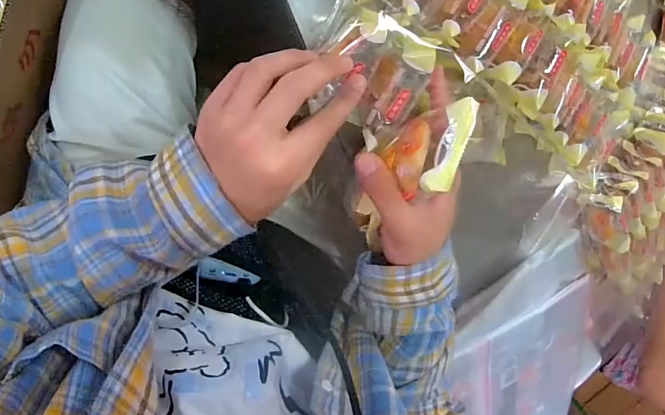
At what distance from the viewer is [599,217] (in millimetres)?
476

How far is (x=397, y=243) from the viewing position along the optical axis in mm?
306

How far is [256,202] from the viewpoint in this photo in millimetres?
279

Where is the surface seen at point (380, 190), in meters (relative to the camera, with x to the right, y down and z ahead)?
(0.032, -0.011, 0.291)

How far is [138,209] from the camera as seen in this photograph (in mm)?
288

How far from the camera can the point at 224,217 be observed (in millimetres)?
288

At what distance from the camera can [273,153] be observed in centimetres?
25.6

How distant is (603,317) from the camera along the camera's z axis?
2.233ft

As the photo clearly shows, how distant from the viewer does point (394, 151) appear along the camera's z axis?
28.5 centimetres

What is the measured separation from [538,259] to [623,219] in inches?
4.97

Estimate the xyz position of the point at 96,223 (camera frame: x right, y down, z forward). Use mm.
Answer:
(-162, 16, 271)

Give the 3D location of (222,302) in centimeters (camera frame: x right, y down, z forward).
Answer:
(-10.0, 9.0, 38.8)

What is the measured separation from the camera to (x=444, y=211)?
0.325m

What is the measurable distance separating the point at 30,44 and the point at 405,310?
0.436 meters
